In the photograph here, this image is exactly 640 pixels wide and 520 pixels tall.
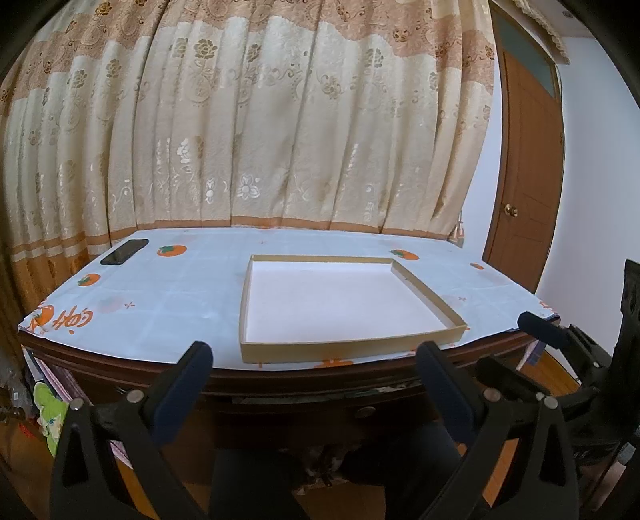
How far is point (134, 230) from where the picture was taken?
65.4 cm

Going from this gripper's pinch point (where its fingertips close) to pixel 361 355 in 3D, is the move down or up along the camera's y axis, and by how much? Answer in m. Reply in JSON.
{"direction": "down", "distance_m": 0.061}

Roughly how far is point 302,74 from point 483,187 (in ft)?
2.925

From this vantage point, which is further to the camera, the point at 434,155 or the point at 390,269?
the point at 434,155

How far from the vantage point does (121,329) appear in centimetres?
25.4

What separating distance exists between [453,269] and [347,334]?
1.457 ft

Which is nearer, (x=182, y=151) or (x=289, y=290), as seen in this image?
(x=289, y=290)

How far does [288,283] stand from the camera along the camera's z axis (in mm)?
431

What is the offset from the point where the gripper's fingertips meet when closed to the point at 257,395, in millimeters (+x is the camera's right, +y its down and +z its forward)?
(-61, 100, 112)

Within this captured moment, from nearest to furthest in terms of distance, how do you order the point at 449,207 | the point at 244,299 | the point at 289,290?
the point at 244,299 → the point at 289,290 → the point at 449,207

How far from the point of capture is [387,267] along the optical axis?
0.526 metres

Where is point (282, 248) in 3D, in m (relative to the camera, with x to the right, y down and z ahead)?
(-0.075, -0.061, 0.595)

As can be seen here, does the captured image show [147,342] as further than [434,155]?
No

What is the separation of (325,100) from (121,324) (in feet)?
2.431

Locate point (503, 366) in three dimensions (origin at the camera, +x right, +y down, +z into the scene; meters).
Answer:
(0.106, 0.052, 0.098)

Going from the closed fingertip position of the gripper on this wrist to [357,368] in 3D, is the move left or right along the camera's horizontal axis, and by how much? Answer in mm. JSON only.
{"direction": "right", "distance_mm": 52}

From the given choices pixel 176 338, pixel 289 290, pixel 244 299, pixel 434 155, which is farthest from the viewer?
pixel 434 155

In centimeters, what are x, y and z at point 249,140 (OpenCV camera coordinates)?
(-18.1, -38.4, 61.4)

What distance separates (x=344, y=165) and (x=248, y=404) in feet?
2.294

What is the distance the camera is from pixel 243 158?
0.636m

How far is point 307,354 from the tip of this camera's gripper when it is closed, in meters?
0.137

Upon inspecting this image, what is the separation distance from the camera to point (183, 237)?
0.624 metres

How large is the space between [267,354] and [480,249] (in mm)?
1190

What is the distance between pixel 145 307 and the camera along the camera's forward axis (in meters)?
0.311

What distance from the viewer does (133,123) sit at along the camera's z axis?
483 mm

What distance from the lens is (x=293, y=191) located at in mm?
716

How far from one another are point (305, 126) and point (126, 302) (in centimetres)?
63.6
